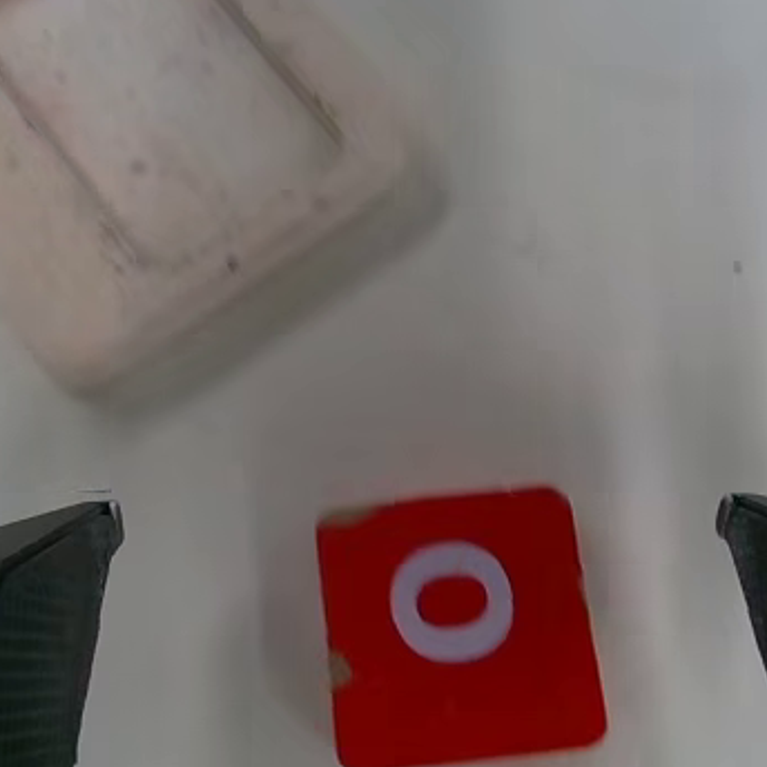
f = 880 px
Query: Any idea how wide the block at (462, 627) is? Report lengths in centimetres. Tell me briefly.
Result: The real-world width of the block at (462, 627) is close to 3.2 centimeters.
